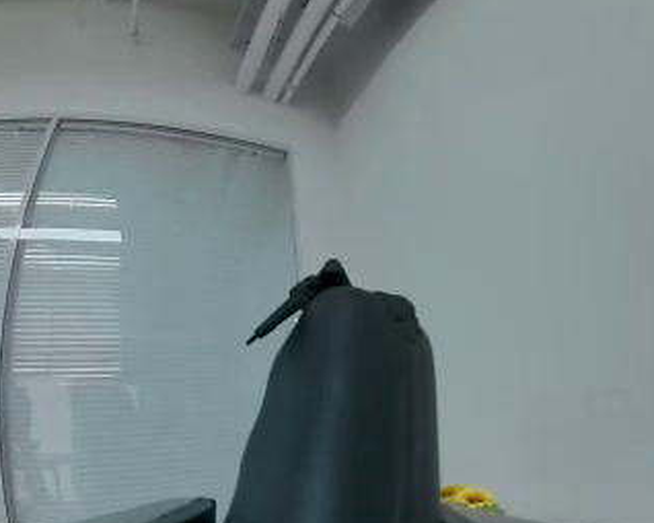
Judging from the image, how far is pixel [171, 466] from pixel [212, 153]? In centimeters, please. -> 128.8 cm
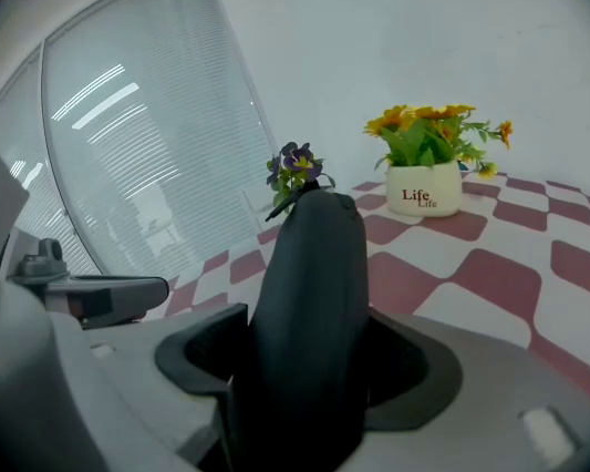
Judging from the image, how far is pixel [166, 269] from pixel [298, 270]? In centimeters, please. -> 90.2 cm
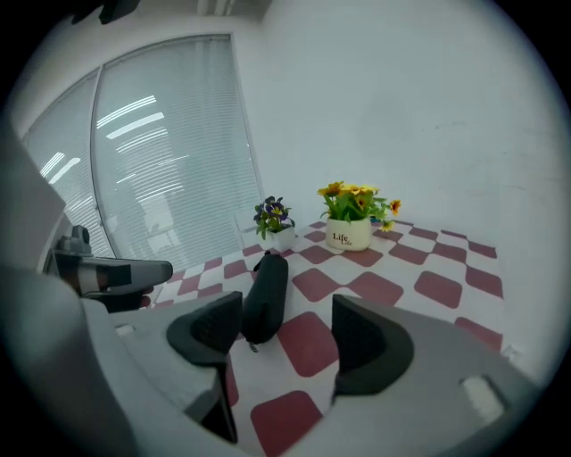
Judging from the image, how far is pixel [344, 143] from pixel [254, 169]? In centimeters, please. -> 55.8 cm
